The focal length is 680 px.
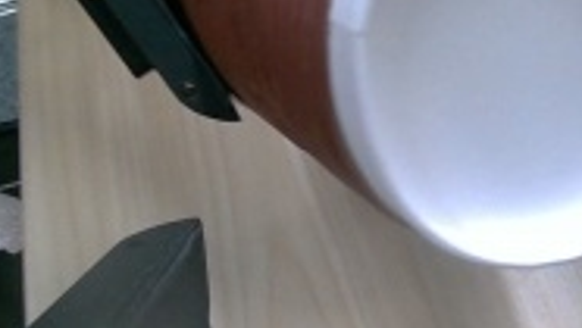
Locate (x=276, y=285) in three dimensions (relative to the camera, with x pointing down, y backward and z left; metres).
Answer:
(0.034, -0.192, 0.003)

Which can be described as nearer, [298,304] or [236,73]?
[236,73]

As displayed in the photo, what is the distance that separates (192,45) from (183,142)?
0.086 m

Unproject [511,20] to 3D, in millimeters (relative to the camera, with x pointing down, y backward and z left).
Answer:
(-17, -79, -26)

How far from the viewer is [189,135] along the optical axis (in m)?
0.227

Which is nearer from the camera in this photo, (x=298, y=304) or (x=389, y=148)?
(x=389, y=148)

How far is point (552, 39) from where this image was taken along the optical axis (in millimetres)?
81

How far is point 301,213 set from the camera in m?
0.204

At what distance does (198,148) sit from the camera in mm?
223

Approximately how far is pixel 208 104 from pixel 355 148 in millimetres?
69

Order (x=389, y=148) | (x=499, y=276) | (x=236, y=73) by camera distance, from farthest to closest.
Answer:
(x=499, y=276) > (x=236, y=73) > (x=389, y=148)

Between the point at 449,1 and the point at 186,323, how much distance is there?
0.160ft

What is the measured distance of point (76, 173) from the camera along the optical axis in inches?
8.86

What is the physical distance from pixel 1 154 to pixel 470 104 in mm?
375

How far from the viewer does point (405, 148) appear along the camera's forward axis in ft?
0.256

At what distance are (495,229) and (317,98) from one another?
28mm

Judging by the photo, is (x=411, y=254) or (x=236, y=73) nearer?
(x=236, y=73)

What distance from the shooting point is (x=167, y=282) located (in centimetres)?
7.9

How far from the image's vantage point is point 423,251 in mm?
190

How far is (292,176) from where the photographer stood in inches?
8.35

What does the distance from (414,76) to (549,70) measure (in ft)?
0.062

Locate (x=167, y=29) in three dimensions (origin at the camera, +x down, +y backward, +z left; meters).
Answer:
(-0.025, -0.137, 0.023)

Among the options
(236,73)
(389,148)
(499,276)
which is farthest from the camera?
(499,276)
